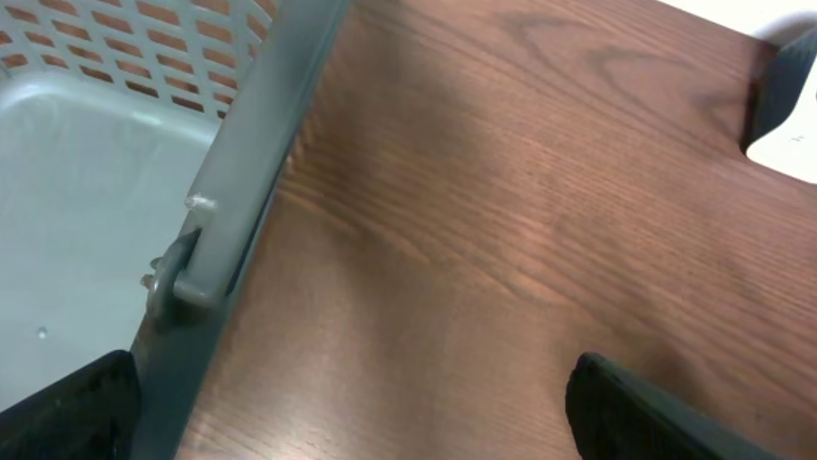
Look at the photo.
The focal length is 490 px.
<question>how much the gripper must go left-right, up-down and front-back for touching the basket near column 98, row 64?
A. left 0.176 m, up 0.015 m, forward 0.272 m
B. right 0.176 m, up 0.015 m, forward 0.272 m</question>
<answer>A.</answer>
